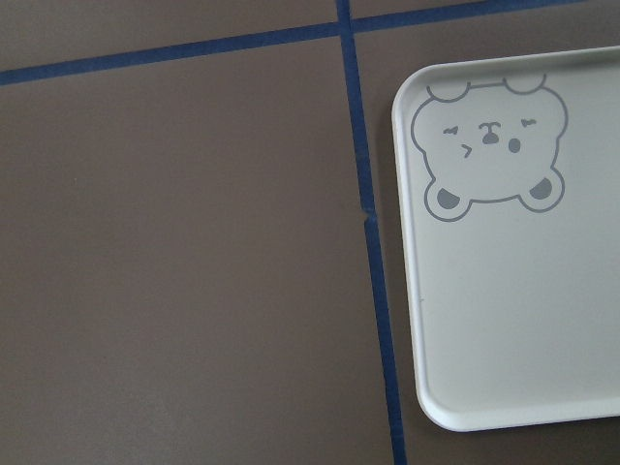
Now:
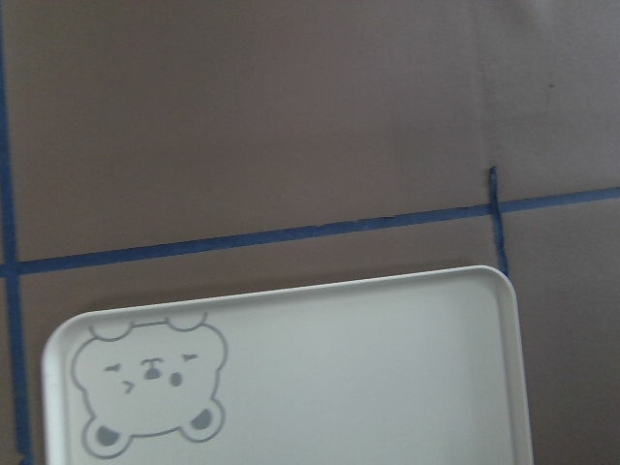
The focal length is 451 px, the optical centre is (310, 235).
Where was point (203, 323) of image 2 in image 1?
[543, 85]
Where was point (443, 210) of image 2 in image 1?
out of view
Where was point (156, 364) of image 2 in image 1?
[494, 129]
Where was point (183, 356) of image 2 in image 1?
[522, 122]
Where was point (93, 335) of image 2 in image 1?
[431, 95]
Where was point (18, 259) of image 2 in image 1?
[352, 16]
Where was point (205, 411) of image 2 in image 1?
[545, 180]
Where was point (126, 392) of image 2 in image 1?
[465, 156]
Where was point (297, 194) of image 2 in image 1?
out of view
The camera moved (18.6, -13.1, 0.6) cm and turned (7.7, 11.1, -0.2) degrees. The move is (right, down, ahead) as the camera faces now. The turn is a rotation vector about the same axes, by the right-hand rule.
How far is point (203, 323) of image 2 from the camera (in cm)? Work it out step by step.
In image 1: (543, 85)
Lens distortion: small
With the camera's turn undone = (543, 85) rotated by (-7.7, -11.1, 0.2) degrees = (436, 159)
Shift in x = 436 - 203 = 233 px
Pixels from centre = 436 - 310 = 126 px
Depth = (focal length * move right - pixels from centre * move ahead) / shift = (451 * 18.6 - 126 * 0.6) / 233 = (8388.6 - 75.6) / 233 = 8313 / 233 = 35.7 cm
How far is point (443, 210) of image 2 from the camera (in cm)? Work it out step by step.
In image 1: out of view, so can't triangulate
Estimated depth ~ 40.5 cm
